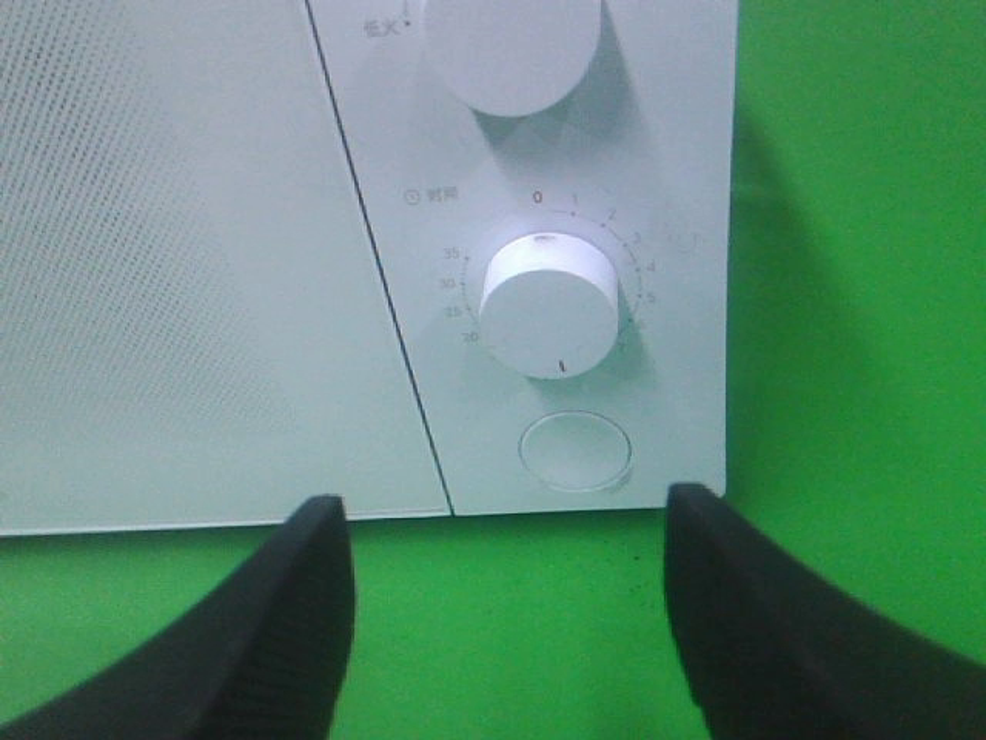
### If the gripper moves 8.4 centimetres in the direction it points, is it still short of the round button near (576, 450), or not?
Yes

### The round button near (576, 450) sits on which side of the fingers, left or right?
Right

